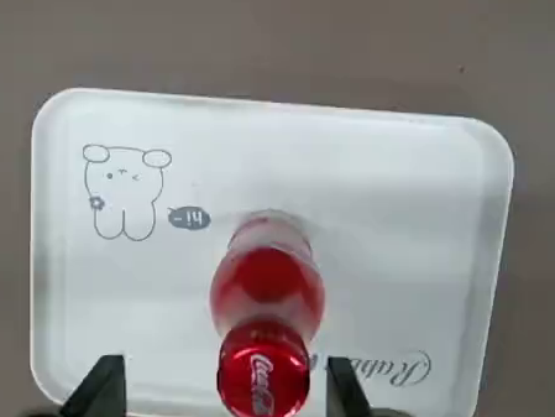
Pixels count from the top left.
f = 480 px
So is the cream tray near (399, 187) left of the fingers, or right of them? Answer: Right
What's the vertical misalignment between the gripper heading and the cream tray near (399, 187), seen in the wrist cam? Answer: Up by 51 mm
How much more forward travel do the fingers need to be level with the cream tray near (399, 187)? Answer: 164 mm
